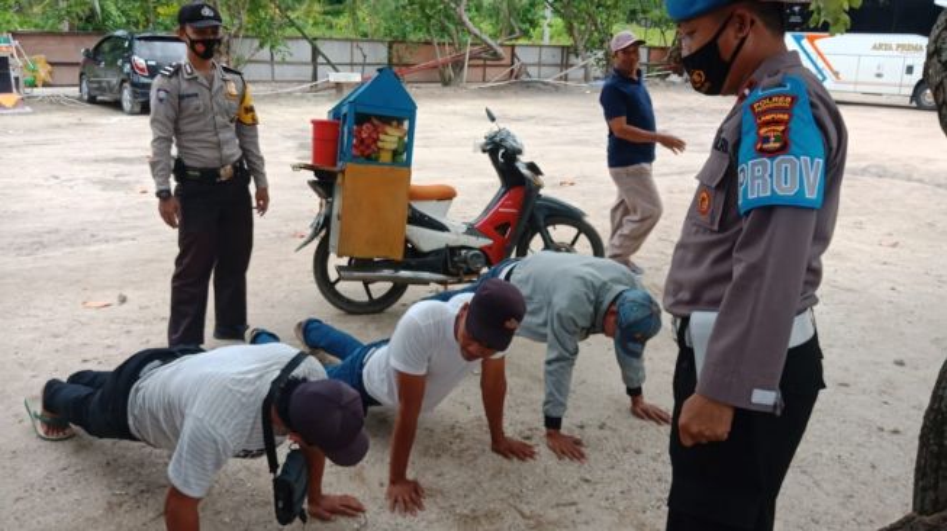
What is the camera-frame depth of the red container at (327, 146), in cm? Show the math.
Edge pixels: (325, 118), (325, 168)
Real size parallel to the image plane: about 27.8 cm
Size in pixels = 168 - 118 = 50 px
Focal length: about 830 px
Distance = focal length * real size / size in pixels = 830 * 27.8 / 50 = 461.5 cm
